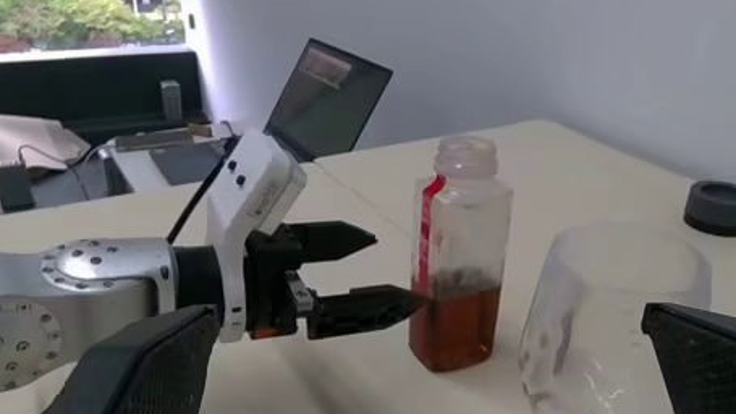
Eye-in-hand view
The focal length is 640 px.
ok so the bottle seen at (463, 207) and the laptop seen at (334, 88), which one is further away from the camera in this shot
That would be the laptop.
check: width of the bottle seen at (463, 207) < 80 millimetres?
Yes.
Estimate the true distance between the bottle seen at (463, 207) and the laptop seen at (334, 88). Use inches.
I get 26.1 inches.
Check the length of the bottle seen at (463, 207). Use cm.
I'd put the bottle seen at (463, 207) at 15.6 centimetres.
